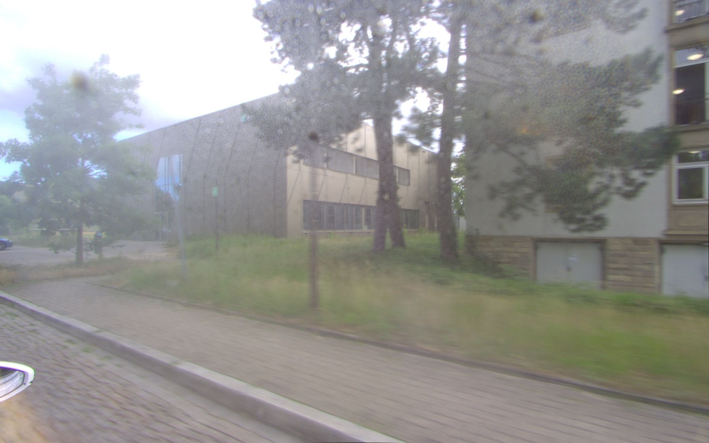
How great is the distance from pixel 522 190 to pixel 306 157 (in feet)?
20.6

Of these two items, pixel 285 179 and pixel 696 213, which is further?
pixel 285 179

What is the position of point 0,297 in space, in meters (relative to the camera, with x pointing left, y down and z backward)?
(7.92, 1.49, -8.10)

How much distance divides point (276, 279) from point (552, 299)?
16.8 feet

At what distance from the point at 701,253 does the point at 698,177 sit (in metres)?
10.6

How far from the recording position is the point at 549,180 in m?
8.41

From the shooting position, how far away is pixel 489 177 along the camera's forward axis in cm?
1648

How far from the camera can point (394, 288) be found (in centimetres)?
711

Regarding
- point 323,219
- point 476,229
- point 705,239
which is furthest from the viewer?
point 323,219

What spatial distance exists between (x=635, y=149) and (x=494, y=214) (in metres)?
7.32

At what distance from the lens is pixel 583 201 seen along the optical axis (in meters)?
8.47

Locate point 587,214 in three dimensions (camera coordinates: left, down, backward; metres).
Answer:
(-6.06, -0.34, -9.43)

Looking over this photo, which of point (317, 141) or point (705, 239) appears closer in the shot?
point (317, 141)

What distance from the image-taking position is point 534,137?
7653 mm

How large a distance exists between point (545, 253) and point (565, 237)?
3.65ft

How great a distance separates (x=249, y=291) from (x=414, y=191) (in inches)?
1355

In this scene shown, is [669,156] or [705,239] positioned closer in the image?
[669,156]

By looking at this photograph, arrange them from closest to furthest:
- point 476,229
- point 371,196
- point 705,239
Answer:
1. point 705,239
2. point 476,229
3. point 371,196

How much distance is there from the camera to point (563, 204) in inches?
401

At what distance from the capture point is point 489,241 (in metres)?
16.5

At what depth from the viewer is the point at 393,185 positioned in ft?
52.6

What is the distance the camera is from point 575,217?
931cm

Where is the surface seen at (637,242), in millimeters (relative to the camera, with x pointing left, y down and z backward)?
(-10452, 497, -13400)
